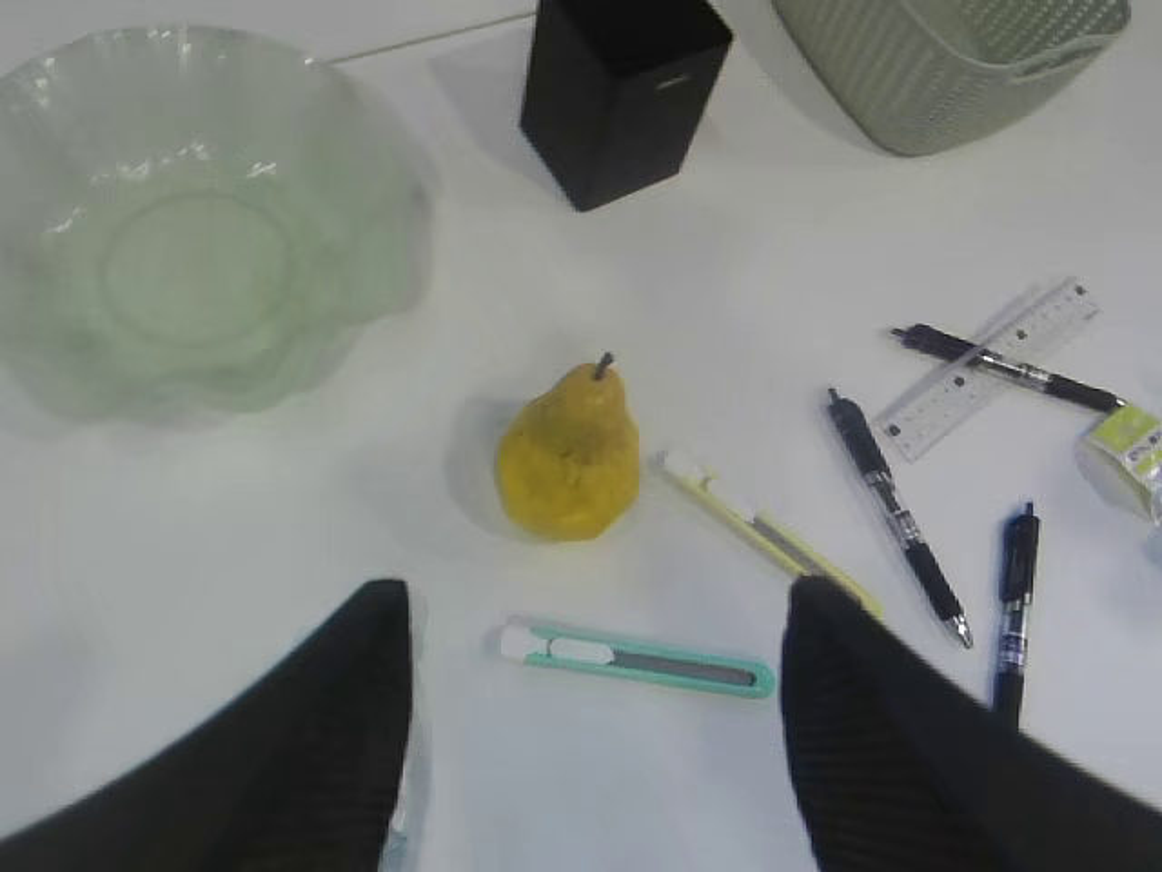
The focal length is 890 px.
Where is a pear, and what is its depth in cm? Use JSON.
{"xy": [567, 458], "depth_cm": 38.2}
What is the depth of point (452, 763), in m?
0.382
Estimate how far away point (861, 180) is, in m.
0.562
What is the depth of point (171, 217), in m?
0.471
